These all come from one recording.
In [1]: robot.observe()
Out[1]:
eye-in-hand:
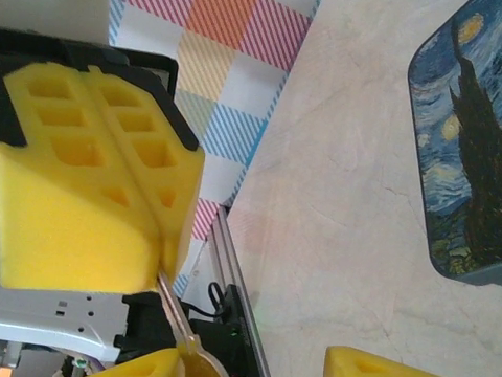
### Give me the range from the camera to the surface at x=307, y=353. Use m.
0.368 m

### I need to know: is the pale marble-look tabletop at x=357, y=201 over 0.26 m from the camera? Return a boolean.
True

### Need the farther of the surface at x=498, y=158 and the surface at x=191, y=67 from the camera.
The surface at x=191, y=67

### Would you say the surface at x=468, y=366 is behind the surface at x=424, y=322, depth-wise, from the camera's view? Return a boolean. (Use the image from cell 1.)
False

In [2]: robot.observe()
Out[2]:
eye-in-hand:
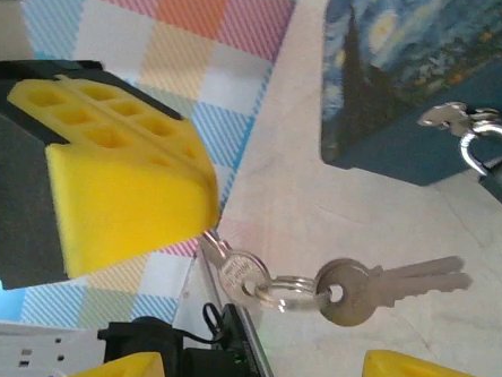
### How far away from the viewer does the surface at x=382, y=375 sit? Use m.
0.077 m

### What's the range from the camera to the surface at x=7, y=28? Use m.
0.147 m

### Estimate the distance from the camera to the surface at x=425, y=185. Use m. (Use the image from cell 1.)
0.187 m

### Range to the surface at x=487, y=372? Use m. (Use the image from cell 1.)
0.210 m

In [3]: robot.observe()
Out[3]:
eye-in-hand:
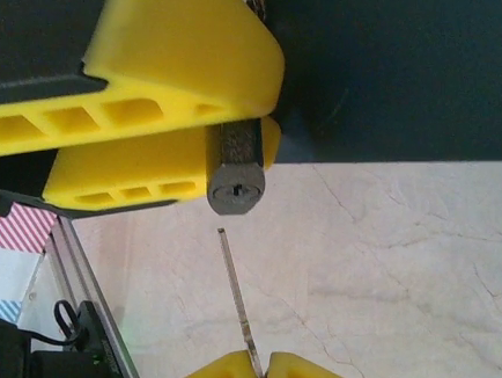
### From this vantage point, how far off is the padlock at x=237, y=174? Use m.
0.098 m

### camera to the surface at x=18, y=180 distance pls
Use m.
0.123 m

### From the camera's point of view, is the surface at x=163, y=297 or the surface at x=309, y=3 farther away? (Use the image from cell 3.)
The surface at x=163, y=297

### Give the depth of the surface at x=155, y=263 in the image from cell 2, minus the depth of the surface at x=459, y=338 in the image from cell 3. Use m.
0.554 m

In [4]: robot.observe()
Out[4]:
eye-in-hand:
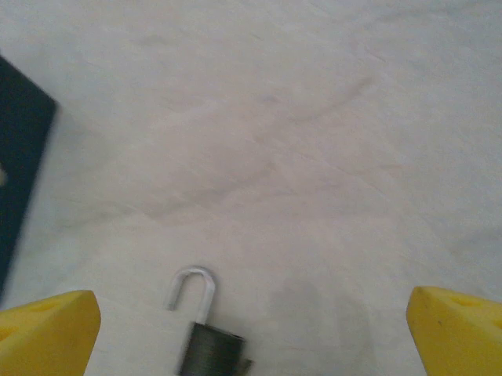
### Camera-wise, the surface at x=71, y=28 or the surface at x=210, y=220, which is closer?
The surface at x=210, y=220

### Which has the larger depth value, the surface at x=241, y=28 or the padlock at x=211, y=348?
The surface at x=241, y=28

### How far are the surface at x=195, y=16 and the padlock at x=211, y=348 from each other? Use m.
0.257 m

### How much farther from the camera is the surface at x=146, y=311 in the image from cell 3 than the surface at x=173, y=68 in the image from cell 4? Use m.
0.159 m

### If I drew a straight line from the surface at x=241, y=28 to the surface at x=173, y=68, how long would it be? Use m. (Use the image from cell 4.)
0.065 m

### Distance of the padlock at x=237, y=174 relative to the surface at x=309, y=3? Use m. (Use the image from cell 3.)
0.039 m

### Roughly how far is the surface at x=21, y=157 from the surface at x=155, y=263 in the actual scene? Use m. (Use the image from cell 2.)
0.664 m

